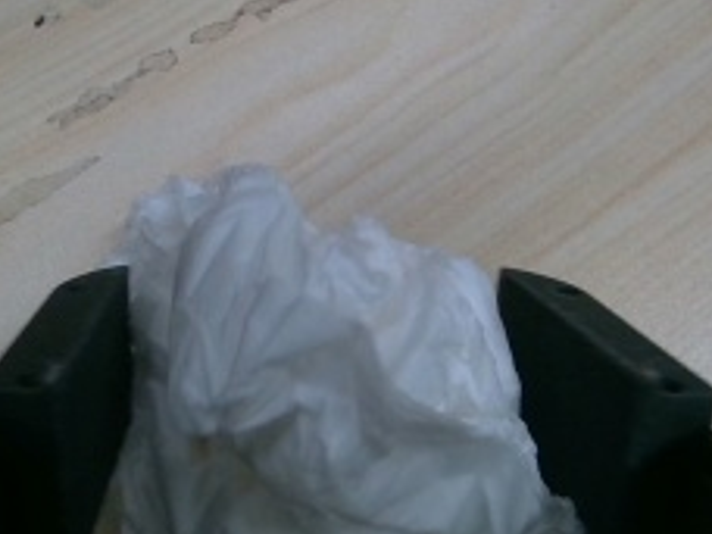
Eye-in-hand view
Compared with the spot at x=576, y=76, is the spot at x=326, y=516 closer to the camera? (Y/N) Y
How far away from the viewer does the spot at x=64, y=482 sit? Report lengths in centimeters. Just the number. 6.5
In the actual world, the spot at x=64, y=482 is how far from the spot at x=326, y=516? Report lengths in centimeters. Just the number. 2.9
